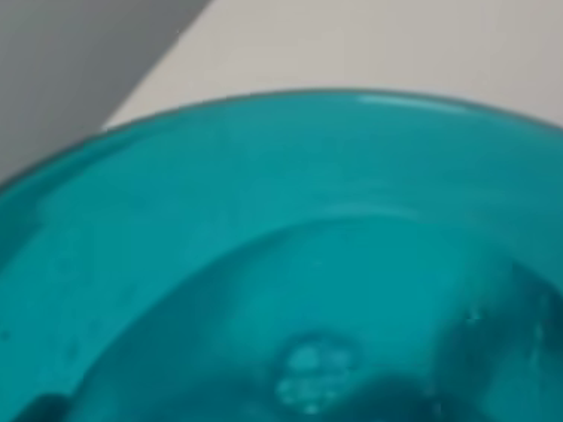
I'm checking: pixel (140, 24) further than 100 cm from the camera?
Nope
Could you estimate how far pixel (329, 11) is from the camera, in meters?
Approx. 0.413 m
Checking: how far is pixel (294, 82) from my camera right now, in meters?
Approx. 0.392 m
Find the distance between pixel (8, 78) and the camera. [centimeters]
Approx. 49.9 cm
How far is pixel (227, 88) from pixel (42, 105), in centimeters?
Approx. 17.2 cm
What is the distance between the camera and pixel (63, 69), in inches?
Approx. 20.8 in
